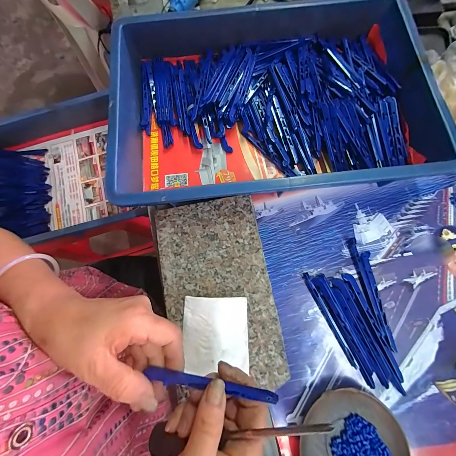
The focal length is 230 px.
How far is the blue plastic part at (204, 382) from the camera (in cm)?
19.7
